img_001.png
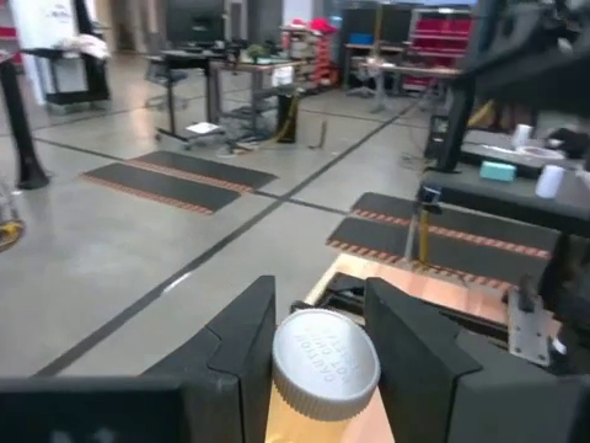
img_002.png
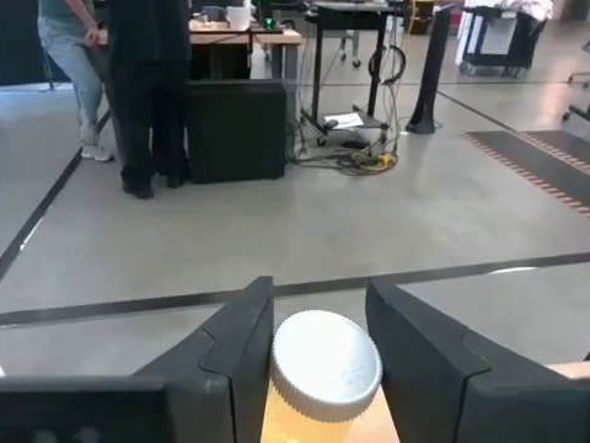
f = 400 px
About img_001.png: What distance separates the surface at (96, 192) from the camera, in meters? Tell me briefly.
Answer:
About 3.06m.
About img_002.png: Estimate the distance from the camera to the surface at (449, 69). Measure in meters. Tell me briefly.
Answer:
Its depth is about 5.33m.
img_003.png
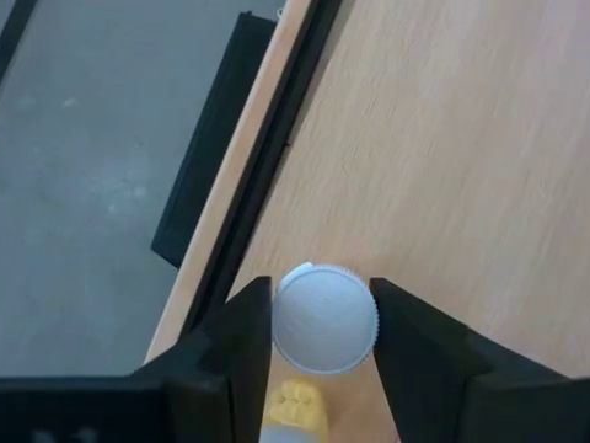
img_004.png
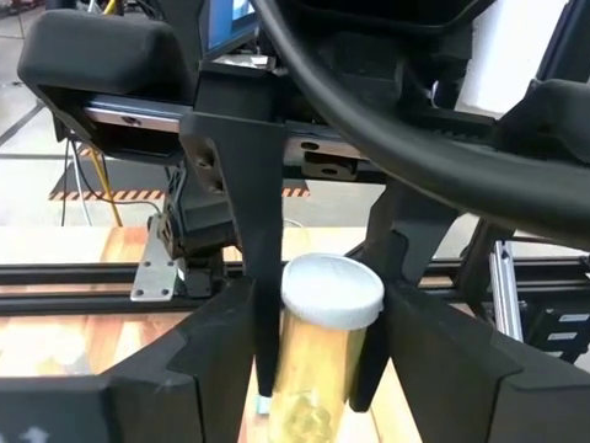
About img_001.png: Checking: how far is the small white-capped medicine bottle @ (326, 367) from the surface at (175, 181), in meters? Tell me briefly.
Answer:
approx 3.45m
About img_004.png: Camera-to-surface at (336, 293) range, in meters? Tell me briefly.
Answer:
Roughly 0.10m.
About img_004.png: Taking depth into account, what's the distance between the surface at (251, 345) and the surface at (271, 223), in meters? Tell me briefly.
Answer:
Roughly 0.03m in a straight line.
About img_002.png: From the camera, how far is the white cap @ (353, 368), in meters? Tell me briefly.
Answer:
Depth: 0.09m.
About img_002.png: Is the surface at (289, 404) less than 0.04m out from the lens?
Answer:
no
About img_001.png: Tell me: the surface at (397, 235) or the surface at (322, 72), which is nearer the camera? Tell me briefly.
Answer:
The surface at (397, 235) is closer to the camera.
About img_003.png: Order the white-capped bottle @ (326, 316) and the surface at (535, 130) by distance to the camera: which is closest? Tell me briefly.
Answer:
Closer: the white-capped bottle @ (326, 316)
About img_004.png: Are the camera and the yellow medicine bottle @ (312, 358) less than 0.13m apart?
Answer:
yes
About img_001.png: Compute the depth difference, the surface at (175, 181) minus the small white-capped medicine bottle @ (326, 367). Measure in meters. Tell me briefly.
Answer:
Close to 3.27m.
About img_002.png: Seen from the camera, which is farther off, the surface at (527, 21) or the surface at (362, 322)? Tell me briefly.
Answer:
The surface at (527, 21).
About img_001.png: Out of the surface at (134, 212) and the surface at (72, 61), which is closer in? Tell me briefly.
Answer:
The surface at (134, 212) is closer to the camera.
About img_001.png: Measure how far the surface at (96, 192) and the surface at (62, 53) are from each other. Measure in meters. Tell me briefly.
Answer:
That's roughly 2.73m.
